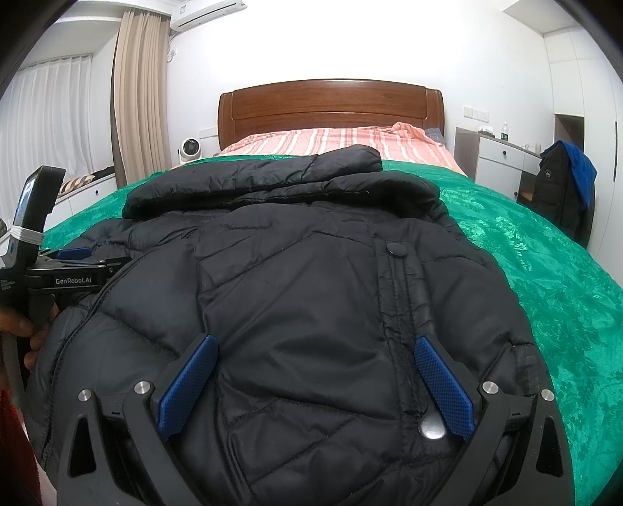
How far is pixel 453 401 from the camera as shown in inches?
2.39

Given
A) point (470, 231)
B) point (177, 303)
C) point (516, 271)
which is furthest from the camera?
point (470, 231)

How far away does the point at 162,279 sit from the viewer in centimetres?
11.5

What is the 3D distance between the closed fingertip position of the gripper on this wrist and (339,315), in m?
0.035

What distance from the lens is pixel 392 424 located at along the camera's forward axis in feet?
0.219

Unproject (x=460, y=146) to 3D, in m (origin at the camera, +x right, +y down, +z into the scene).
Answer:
(1.185, -0.984, 1.481)

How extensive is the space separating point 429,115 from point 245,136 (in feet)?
5.128

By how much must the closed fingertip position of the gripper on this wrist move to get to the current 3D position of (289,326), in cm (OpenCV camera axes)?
(-1.1, -1.3, -3.4)

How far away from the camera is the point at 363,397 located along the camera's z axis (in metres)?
0.074

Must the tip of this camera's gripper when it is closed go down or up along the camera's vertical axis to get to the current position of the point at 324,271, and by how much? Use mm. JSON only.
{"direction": "up", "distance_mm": 34}

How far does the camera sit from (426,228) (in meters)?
0.177

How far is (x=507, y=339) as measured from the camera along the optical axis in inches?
3.06

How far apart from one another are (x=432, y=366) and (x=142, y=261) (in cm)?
17.6

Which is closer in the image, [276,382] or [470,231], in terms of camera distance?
[276,382]

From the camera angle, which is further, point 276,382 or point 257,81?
point 257,81

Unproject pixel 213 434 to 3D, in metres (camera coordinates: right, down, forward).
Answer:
(-0.035, 0.059, 0.064)

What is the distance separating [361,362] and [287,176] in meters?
0.242

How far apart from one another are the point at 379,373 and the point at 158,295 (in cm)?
11.0

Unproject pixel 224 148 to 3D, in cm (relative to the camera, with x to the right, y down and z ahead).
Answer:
(-84.3, -112.1, 193.9)

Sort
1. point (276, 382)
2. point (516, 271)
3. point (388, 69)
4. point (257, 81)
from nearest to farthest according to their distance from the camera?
point (276, 382), point (516, 271), point (388, 69), point (257, 81)

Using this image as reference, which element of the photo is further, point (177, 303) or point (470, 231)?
point (470, 231)

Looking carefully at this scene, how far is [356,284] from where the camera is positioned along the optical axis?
11.4cm

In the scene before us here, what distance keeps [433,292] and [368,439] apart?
0.264 feet

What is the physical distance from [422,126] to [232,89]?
1.719 metres

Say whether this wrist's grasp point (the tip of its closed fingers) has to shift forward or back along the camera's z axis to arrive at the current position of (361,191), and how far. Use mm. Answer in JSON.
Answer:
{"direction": "forward", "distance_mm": 106}

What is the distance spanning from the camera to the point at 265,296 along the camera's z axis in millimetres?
107

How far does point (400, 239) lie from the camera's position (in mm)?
160
